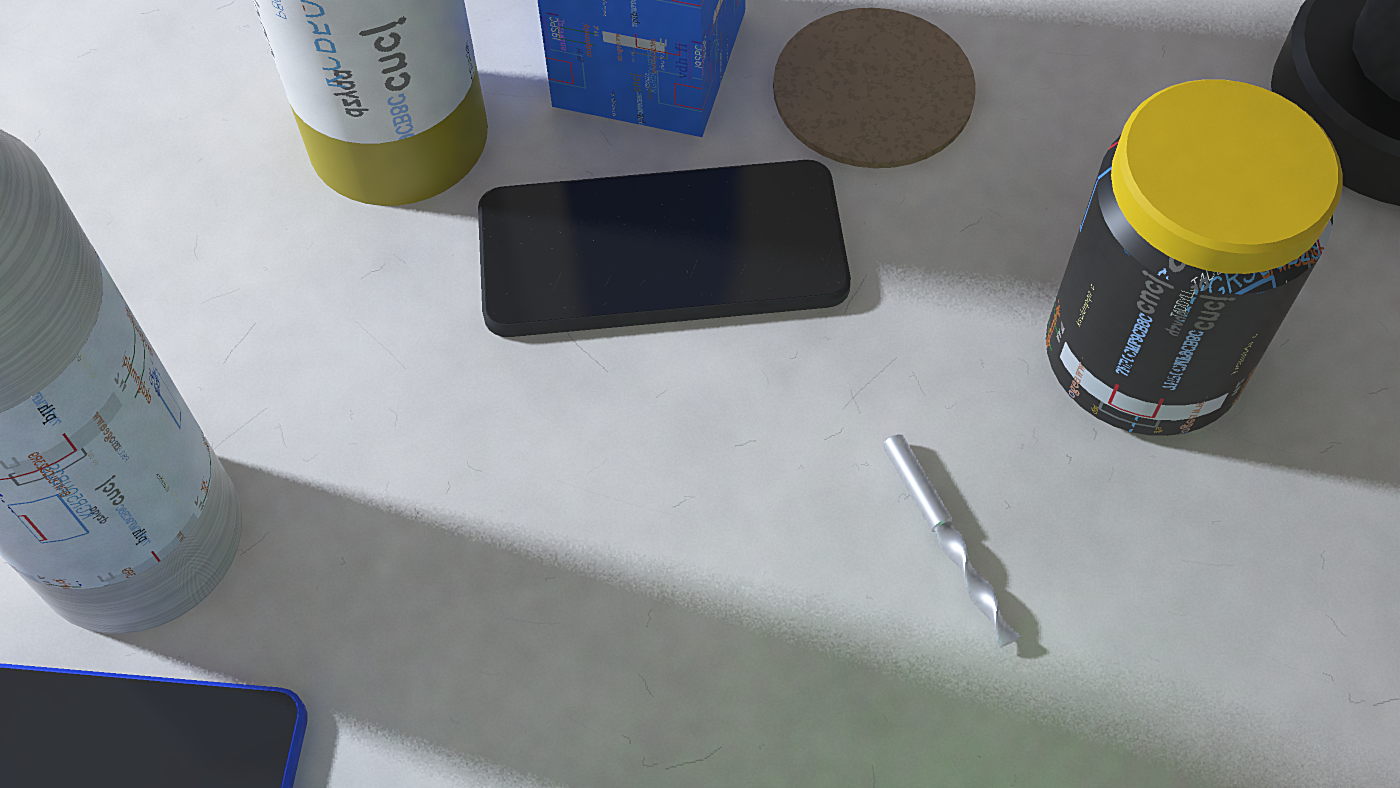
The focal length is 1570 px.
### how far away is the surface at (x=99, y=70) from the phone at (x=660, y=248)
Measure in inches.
10.4

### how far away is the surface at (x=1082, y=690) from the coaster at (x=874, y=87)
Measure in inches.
10.7

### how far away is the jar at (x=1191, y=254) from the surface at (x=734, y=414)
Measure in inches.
7.1

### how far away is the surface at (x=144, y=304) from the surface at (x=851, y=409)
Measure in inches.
11.0

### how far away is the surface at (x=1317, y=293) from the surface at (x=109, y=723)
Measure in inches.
18.6

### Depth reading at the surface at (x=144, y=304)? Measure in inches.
24.3

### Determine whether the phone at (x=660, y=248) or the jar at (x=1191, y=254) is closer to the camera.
jar

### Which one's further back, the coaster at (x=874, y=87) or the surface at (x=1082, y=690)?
coaster at (x=874, y=87)

